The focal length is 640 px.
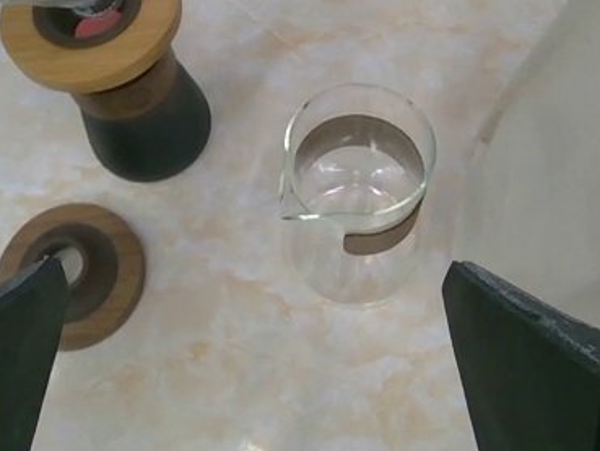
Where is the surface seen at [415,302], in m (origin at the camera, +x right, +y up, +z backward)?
(0.072, -0.048, -0.410)

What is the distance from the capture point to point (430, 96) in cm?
46.5

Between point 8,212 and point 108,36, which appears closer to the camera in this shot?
point 108,36

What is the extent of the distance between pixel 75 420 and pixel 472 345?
1.071 ft

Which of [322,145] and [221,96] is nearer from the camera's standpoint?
[322,145]

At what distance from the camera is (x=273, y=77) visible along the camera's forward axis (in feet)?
1.57

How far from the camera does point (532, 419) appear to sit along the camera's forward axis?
106 millimetres

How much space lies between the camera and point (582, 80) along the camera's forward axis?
0.951 ft

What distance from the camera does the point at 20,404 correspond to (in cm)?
12.0

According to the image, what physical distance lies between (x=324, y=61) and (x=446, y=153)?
0.12 metres

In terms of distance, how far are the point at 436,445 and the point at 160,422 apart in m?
0.16

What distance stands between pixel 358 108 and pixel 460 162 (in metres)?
0.14

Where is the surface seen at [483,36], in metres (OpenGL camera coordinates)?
(0.139, 0.144, -0.482)

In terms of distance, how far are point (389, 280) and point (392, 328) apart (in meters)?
0.03

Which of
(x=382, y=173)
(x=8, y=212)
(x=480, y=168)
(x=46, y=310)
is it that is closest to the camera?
(x=46, y=310)

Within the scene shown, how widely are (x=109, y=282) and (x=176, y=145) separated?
0.327 feet

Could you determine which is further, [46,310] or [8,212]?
[8,212]

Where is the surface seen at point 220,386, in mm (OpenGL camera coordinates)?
(-49, -99, -397)

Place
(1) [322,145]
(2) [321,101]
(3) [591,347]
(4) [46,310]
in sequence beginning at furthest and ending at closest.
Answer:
(1) [322,145], (2) [321,101], (4) [46,310], (3) [591,347]

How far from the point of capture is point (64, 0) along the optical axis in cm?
29.2

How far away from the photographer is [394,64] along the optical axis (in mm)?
477

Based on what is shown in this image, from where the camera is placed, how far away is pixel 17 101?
1.587ft

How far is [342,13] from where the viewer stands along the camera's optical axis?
49.7cm
